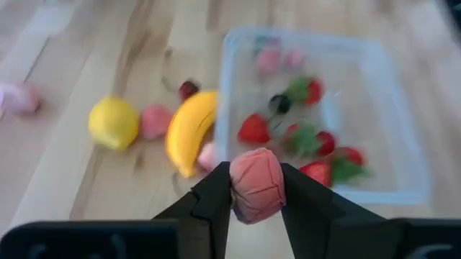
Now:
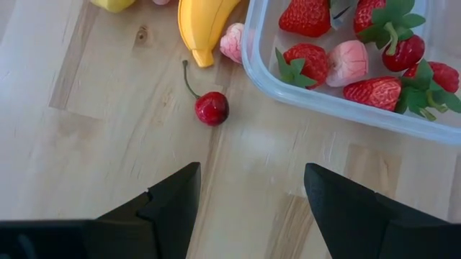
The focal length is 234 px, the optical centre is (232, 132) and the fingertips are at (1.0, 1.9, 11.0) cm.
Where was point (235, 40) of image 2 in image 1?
[208, 155]
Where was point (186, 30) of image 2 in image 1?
[173, 152]
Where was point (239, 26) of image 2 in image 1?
[210, 145]
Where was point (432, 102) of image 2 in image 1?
[349, 173]
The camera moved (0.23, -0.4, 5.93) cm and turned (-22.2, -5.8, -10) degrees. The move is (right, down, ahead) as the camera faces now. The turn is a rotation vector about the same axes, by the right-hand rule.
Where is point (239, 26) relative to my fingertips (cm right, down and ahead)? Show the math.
Match in image 1: (210, 145)
Lens distortion: small
Without the rotation = (210, 145) rotated by (22.2, 5.8, 10) degrees = (240, 50)
Disparity in y = 50 - 26 = 24 px
Pixels from centre = 50 - 132 = -82 px
Depth = (focal length * move down - pixels from centre * move ahead) / disparity = (234 * (-0.4) - (-82) * 5.93) / 24 = (-93.6 - (-486.26)) / 24 = 392.66 / 24 = 16.4 cm
Right of the camera = (x - centre x) * depth / focal length = (239 - 232) * 16.4 / 234 = 0.5 cm
Down from the camera = (y - centre y) * depth / focal length = (26 - 132) * 16.4 / 234 = -7.4 cm
Offset = (right, down, depth) - fingertips = (0.5, -7.4, 16.4) - (1.0, 1.9, 11.0) = (-0.5, -9.3, 5.4) cm
Between the fingers? no
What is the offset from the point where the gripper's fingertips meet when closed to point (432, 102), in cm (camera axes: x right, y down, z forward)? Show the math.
Match in image 1: (349, 173)
Lens distortion: small
Without the rotation = (349, 173) rotated by (22.2, 5.8, 10) degrees = (378, 104)
Disparity in x = 378 - 432 = -54 px
Pixels from centre = 378 - 232 = 146 px
Depth = (focal length * move right - pixels from centre * move ahead) / disparity = (234 * 0.23 - 146 * 5.93) / (-54) = (53.82 - 865.78) / (-54) = -811.96 / (-54) = 15.0 cm
Right of the camera ~ 13.0 cm
Down from the camera ~ -1.9 cm
Offset = (right, down, depth) - fingertips = (13.0, -1.9, 15.0) - (1.0, 1.9, 11.0) = (12.0, -3.8, 4.0) cm
Between the fingers? no
